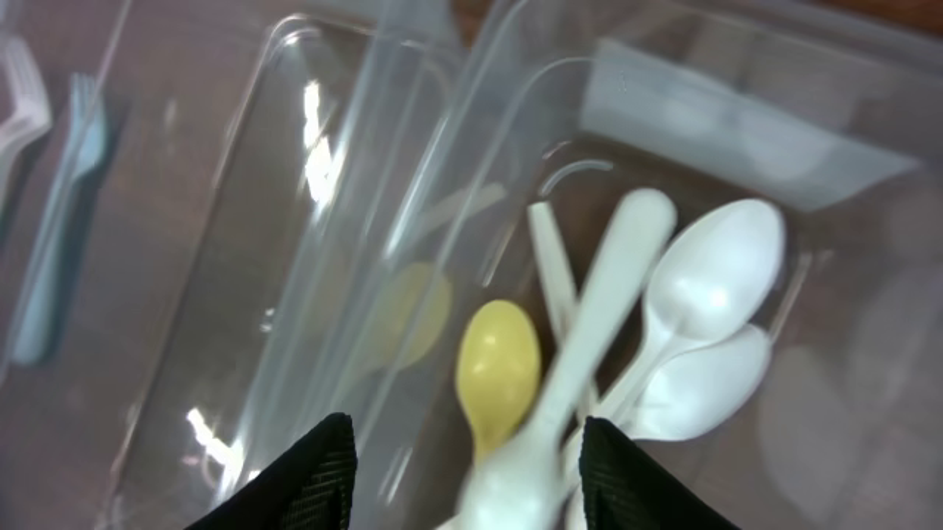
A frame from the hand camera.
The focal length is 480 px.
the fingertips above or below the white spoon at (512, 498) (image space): Above.
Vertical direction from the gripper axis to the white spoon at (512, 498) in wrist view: Down.
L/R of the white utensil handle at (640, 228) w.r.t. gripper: Right.
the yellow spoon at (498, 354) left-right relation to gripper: Right.
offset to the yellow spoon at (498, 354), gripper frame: Right by 0.012 m, down by 0.041 m and forward by 0.087 m.
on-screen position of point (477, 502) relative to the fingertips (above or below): Below.
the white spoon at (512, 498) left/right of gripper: Right.
